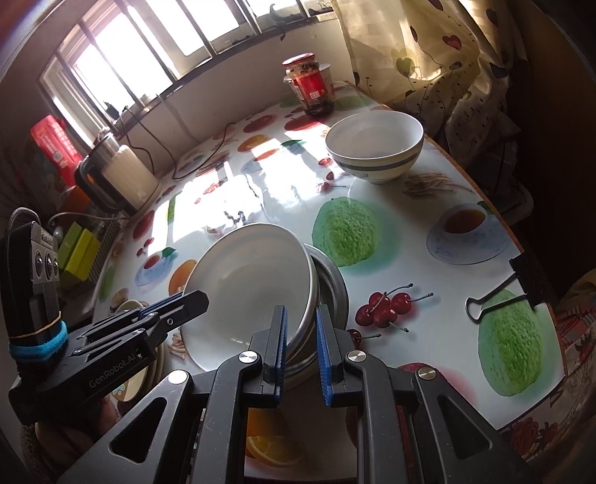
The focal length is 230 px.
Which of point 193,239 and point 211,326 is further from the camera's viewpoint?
point 193,239

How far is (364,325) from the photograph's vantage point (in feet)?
0.581

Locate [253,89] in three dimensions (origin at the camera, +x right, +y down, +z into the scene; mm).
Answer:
(-128, -475, 535)

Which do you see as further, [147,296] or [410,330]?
[147,296]

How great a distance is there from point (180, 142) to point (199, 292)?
670 mm

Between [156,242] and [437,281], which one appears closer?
[437,281]

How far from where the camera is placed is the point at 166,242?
37.0 centimetres

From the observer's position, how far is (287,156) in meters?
0.362

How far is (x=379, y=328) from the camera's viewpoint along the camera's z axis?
0.562 ft

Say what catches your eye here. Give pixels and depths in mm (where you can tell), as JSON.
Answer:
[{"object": "black binder clip", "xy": [502, 293]}, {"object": "steel bowl", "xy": [331, 290], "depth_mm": 157}, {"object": "kettle", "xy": [119, 178], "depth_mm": 428}]

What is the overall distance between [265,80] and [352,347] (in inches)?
27.40

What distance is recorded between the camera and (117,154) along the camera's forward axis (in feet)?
1.330

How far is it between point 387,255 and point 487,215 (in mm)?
122

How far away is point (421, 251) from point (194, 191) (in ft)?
1.398

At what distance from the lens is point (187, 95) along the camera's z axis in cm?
50.3

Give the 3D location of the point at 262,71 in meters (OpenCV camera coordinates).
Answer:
(-0.102, -0.515, 0.492)

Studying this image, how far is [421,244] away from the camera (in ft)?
0.635

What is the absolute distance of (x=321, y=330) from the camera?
0.322ft
